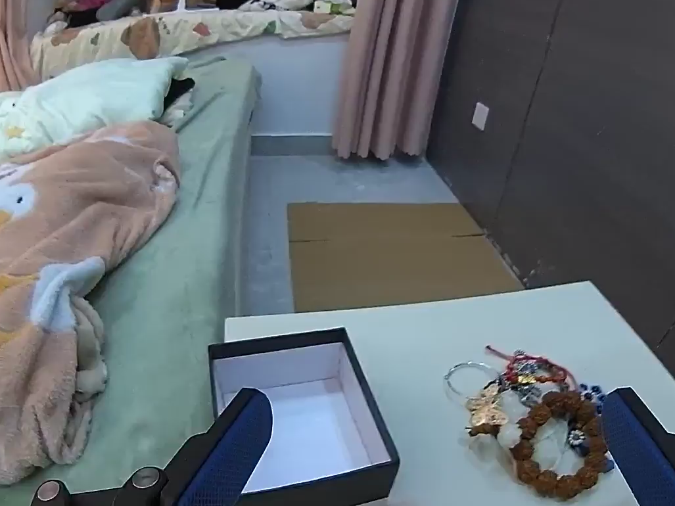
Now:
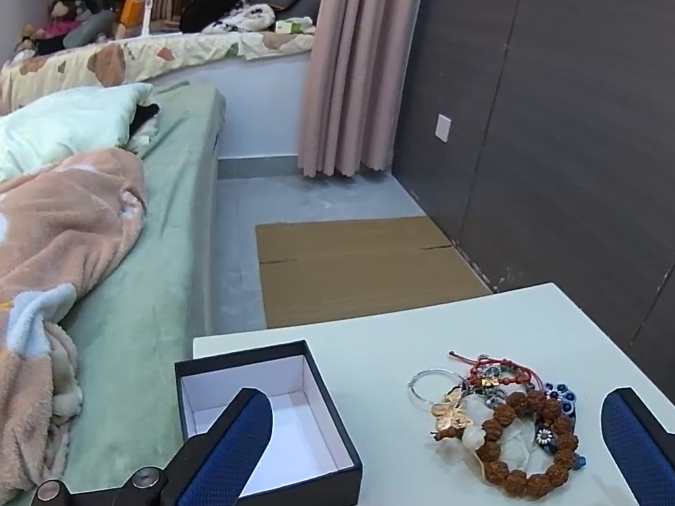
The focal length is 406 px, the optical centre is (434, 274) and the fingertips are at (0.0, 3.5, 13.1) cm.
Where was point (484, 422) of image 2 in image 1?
[519, 419]
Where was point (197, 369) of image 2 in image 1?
[231, 352]
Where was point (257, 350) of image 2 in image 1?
[295, 335]
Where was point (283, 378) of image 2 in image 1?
[319, 364]
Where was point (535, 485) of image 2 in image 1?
[566, 486]
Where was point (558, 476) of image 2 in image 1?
[588, 478]
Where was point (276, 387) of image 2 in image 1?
[311, 373]
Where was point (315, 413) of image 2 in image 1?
[349, 402]
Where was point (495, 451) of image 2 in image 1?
[528, 450]
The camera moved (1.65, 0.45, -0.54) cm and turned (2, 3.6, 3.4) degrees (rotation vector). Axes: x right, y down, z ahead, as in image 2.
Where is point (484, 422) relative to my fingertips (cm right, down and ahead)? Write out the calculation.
Match in image 1: (519, 419)
Lens distortion: too large to triangulate
Depth ≈ 30.7 cm
Right of the camera ≈ 3.9 cm
Down from the camera ≈ 11.8 cm
From the fingertips = (right, down, depth) - fingertips = (3.9, 11.8, 30.7) - (0.0, 3.5, 13.1) = (3.9, 8.3, 17.6) cm
Between the fingers? no
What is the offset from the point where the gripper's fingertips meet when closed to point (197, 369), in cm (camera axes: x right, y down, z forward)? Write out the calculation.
Match in image 1: (231, 352)
Lens distortion: too large to triangulate
Depth ≈ 25.2 cm
Right of the camera ≈ -17.2 cm
Down from the camera ≈ 6.9 cm
From the fingertips = (right, down, depth) - fingertips = (-17.2, 6.9, 25.2) - (0.0, 3.5, 13.1) = (-17.2, 3.4, 12.1) cm
Between the fingers? no
